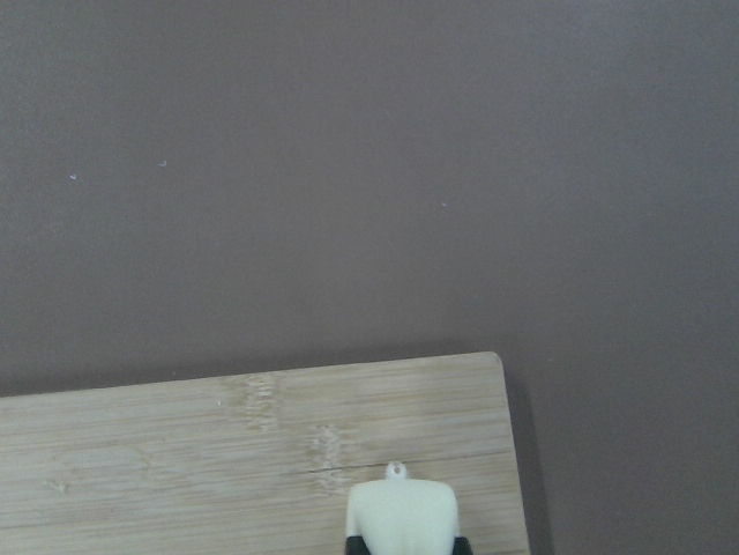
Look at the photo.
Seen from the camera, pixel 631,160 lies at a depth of 0.223 metres.
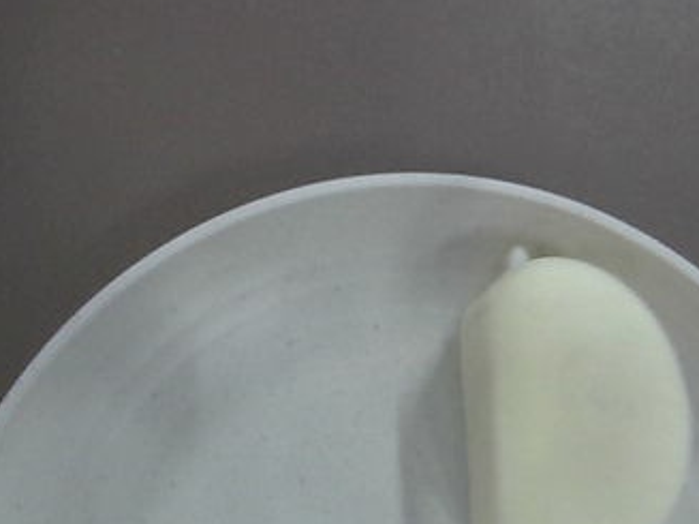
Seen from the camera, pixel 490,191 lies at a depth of 0.215 metres.
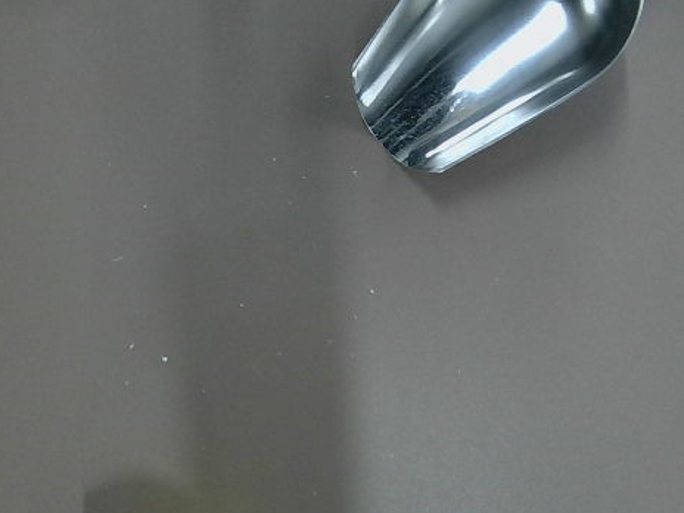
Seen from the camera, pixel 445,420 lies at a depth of 0.354 metres.
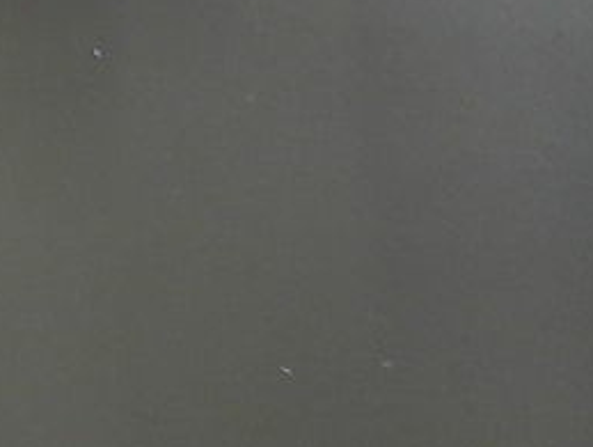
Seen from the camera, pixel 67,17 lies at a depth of 0.382 metres.
